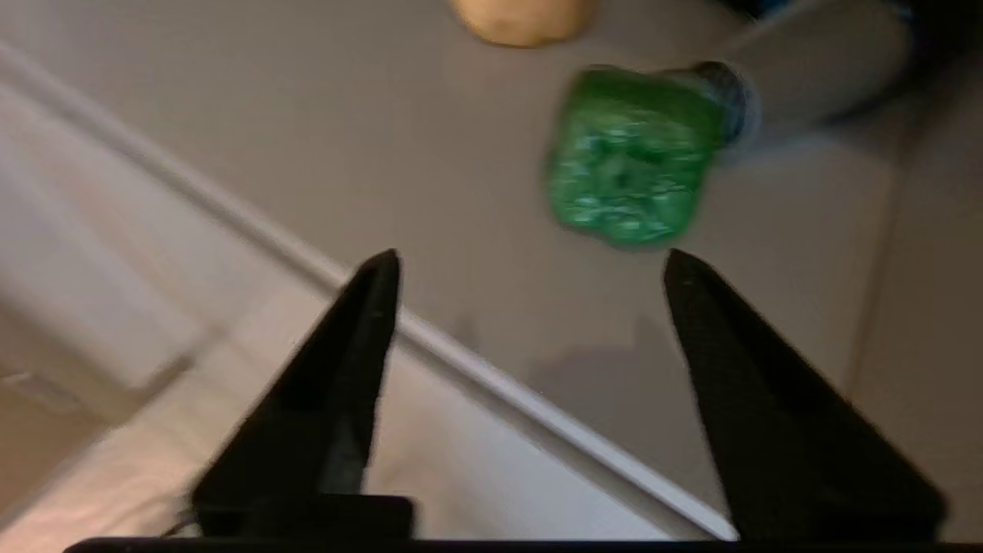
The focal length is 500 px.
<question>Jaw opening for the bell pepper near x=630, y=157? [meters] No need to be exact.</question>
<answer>0.07 meters</answer>
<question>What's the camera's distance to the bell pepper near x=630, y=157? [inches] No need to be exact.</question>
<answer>9 inches</answer>
